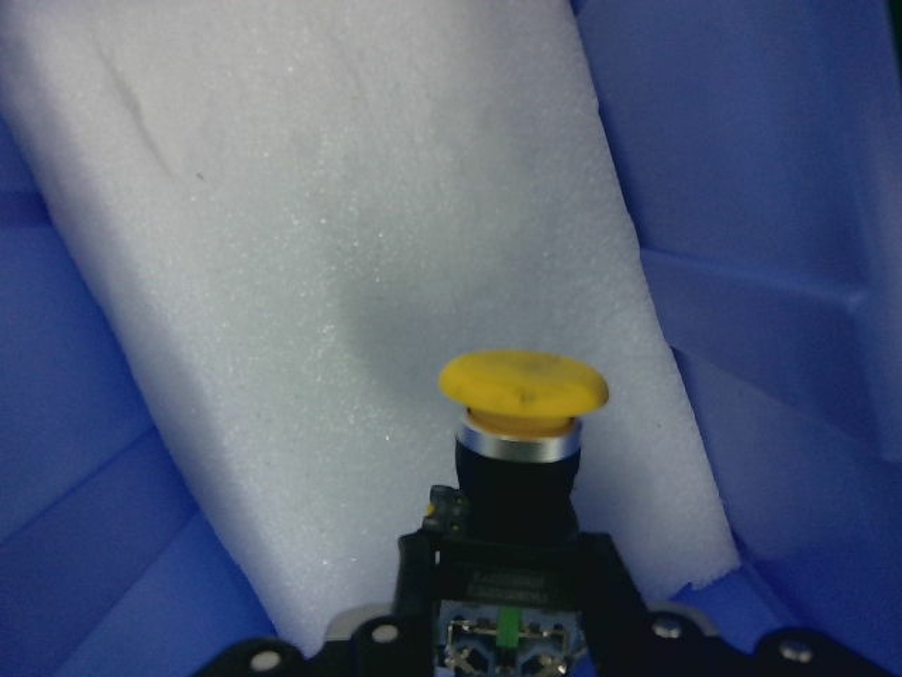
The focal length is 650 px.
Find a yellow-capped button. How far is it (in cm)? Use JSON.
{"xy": [530, 394], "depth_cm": 15.2}
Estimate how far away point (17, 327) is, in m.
0.176
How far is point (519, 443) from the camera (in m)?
0.148
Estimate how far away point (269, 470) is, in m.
0.219
